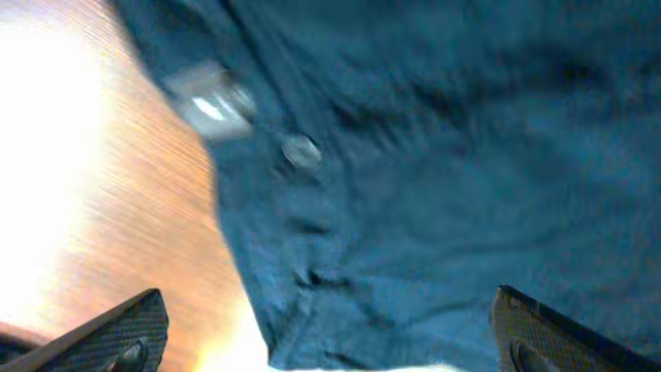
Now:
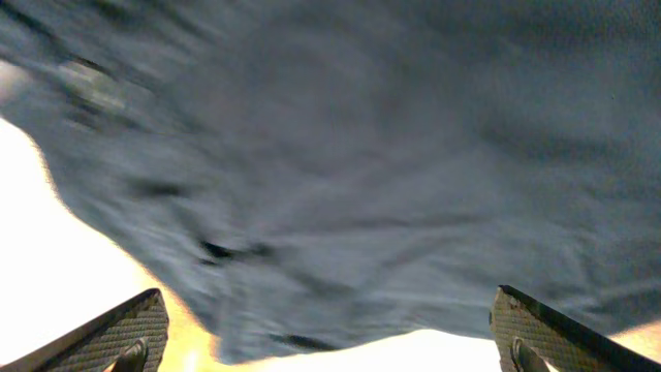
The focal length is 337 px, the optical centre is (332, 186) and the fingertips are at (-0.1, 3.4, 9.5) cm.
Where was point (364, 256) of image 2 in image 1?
[417, 300]
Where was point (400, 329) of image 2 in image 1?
[419, 361]
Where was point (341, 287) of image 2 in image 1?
[390, 321]
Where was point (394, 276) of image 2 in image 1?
[433, 319]
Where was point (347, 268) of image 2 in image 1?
[401, 306]
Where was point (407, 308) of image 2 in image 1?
[432, 345]
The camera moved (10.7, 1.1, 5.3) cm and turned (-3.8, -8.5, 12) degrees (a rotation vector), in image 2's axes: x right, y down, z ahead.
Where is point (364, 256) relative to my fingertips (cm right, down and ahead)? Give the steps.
Match in image 1: (417, 300)
Lens distortion: small
Without the rotation = (417, 300) rotated by (3.8, 8.5, -12) degrees = (491, 255)
Parallax in x = 491 - 364 = 127 px
Pixels from centre = 491 - 332 = 159 px
Depth = (focal length * move right - pixels from centre * move ahead) / parallax = (337 * 10.7 - 159 * 5.3) / 127 = (3605.9 - 842.7) / 127 = 2763.2 / 127 = 21.8 cm
Right of the camera = (x - centre x) * depth / focal length = (364 - 332) * 21.8 / 337 = 2.1 cm
Down from the camera = (y - centre y) * depth / focal length = (256 - 186) * 21.8 / 337 = 4.5 cm
From the fingertips = (right, down, depth) - fingertips = (2.1, 4.5, 21.8) - (-0.1, 3.4, 9.5) = (2.2, 1.1, 12.3) cm
Between the fingers? no
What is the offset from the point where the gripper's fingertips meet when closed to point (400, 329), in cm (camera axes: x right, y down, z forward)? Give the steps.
Match in image 1: (419, 361)
Lens distortion: small
Without the rotation = (419, 361) rotated by (3.8, 8.5, -12) degrees = (505, 315)
Parallax in x = 505 - 400 = 105 px
Pixels from centre = 505 - 332 = 173 px
Depth = (focal length * move right - pixels from centre * move ahead) / parallax = (337 * 10.7 - 173 * 5.3) / 105 = (3605.9 - 916.9) / 105 = 2689 / 105 = 25.6 cm
Right of the camera = (x - centre x) * depth / focal length = (400 - 332) * 25.6 / 337 = 5.2 cm
Down from the camera = (y - centre y) * depth / focal length = (329 - 186) * 25.6 / 337 = 10.9 cm
From the fingertips = (right, down, depth) - fingertips = (5.2, 10.9, 25.6) - (-0.1, 3.4, 9.5) = (5.3, 7.5, 16.1) cm
Between the fingers? no
